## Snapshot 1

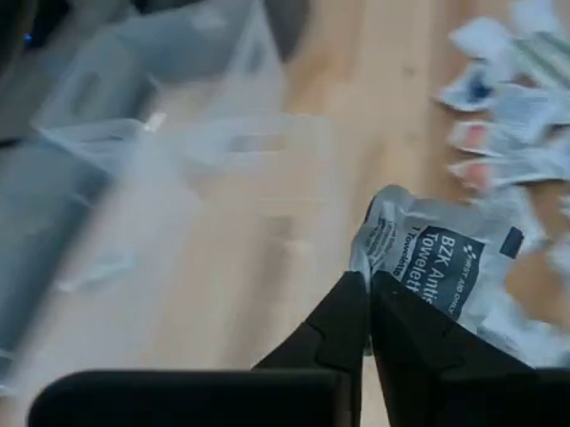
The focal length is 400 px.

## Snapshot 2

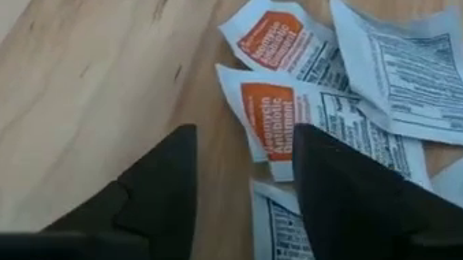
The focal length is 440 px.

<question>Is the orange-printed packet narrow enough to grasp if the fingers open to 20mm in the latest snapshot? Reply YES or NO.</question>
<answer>NO</answer>
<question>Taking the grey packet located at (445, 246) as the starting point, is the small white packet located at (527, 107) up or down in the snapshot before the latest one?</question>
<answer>up</answer>
